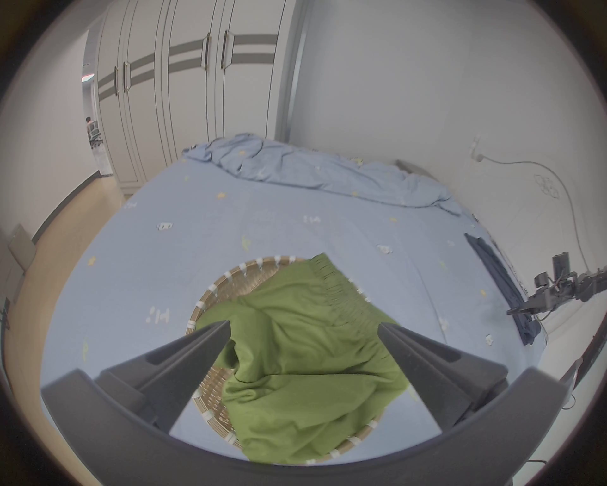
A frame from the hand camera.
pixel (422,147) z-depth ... 136.1 cm
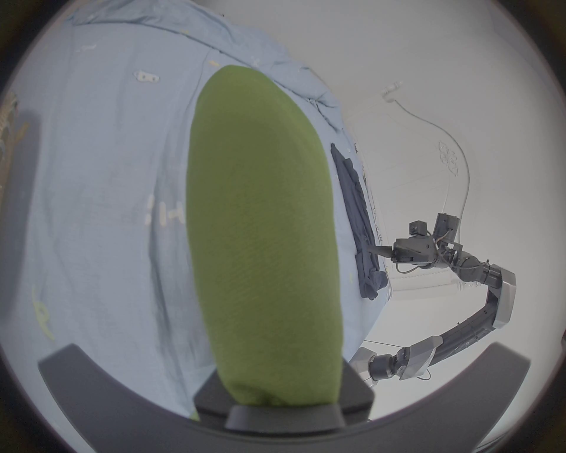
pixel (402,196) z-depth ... 74.1 cm
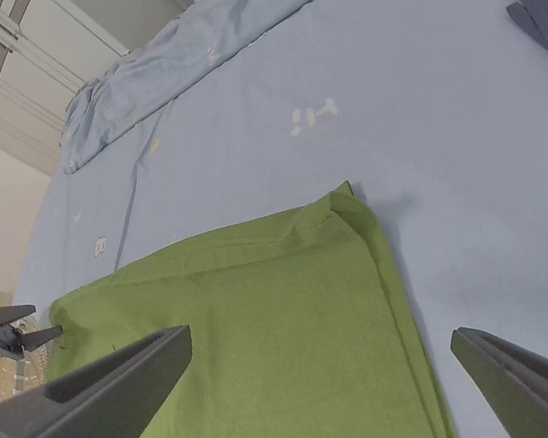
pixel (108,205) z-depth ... 48.7 cm
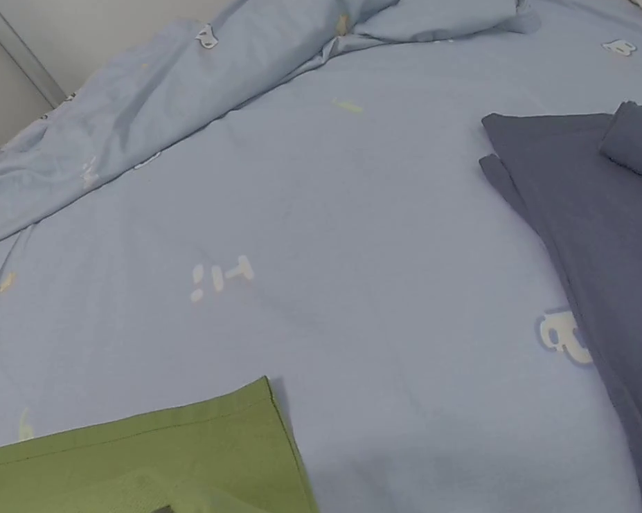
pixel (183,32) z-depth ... 55.1 cm
